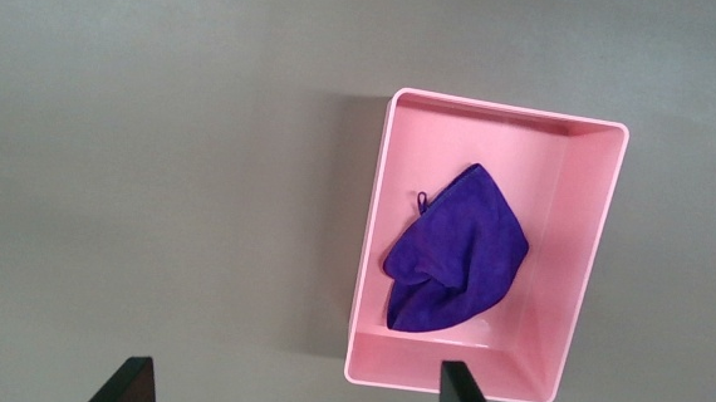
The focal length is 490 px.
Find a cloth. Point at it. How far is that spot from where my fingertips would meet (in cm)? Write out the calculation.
Where the fingertips would meet: pixel (302, 371), depth ≈ 16.4 cm
Cloth: pixel (457, 253), depth ≈ 57.9 cm
Forward = object depth − fingertip depth = 57.9 − 16.4 = 41.5 cm
Right of the fingertips ≈ 15.7 cm
Down from the fingertips ≈ 1.0 cm
Distance = √(forward² + right² + down²) = √(41.5² + 15.7² + 1.0²) = 44.4 cm
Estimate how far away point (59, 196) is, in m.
0.58
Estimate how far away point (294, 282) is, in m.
0.61
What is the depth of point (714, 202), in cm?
59.8
